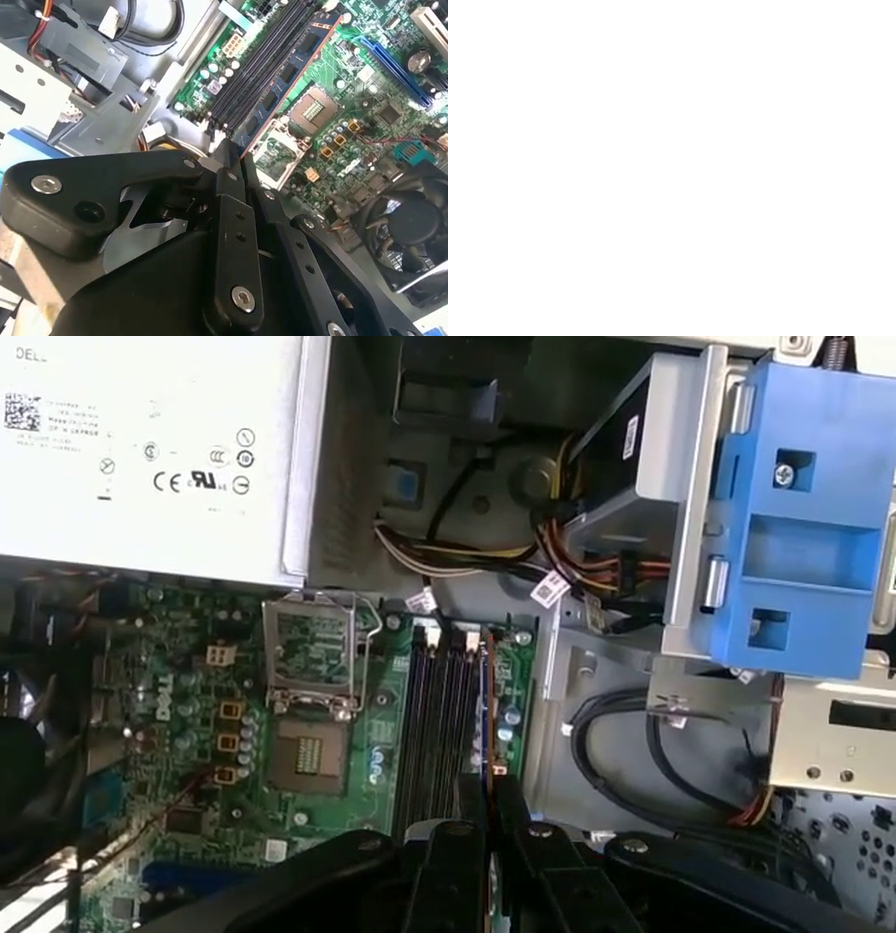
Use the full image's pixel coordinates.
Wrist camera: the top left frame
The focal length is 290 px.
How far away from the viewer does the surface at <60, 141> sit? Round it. 6 in
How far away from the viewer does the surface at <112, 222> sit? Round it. 3 in
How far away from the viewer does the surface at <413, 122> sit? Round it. 12 in
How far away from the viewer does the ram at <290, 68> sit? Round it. 6 in
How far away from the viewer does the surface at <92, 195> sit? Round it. 3 in
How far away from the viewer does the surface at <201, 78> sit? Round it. 11 in
